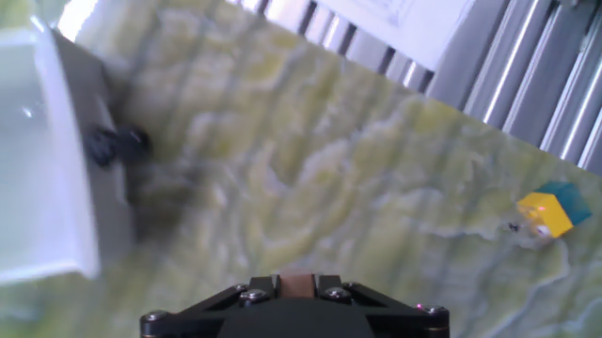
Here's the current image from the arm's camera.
Let me check the distance from the drawer near <42, 169> to the spot at pixel <198, 98>. Give it in cm. A rough figure will do. -> ~14 centimeters.
Measure how far the spot at pixel <271, 170> and the spot at pixel <561, 255> are from each other. Give it in cm. A rough figure will do. -> ~27 centimeters.
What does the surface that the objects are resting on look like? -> It is a yellowish-green surface with a pale, veined, marble-like pattern.
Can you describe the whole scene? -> A dark gripper reaches in from the bottom edge over a yellowish-green, marble-patterned surface. A white, drawer-like container with a black knob-like part is at the left, and a small yellow and teal block is at the right. Ridged silvery metal and a piece of something white and flat are along the top.
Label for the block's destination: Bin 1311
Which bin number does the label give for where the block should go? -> The label gives bin number 1311.
I want to know how far the spot at pixel <407, 185> is from the camera. Give it in cm. A rough figure will do. -> ~38 centimeters.
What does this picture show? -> A gripper is above a yellow-green marbled surface with a yellow and teal block on the right and a white, drawer-like container on the left.
